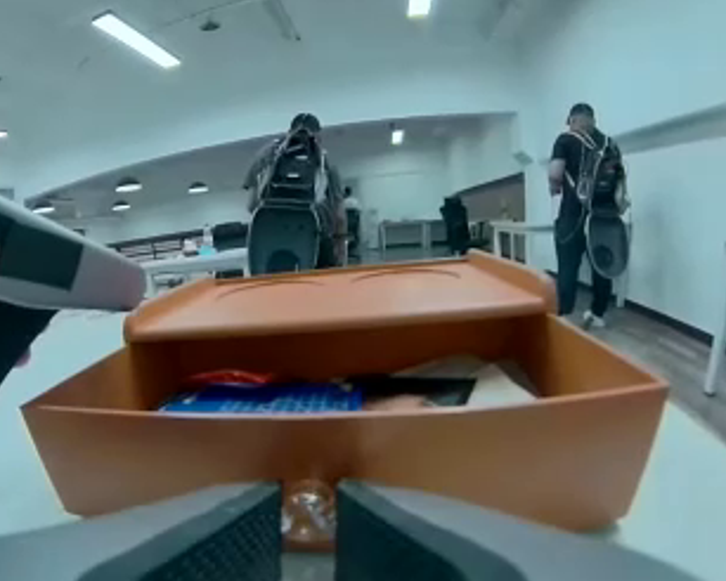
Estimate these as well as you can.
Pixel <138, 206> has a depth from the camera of 481.6 cm.
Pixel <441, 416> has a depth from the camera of 11.2 cm.
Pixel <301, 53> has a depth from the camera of 406.6 cm.
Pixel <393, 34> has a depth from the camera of 402.1 cm.
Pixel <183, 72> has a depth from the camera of 404.5 cm.
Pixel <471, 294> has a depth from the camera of 18.6 cm.
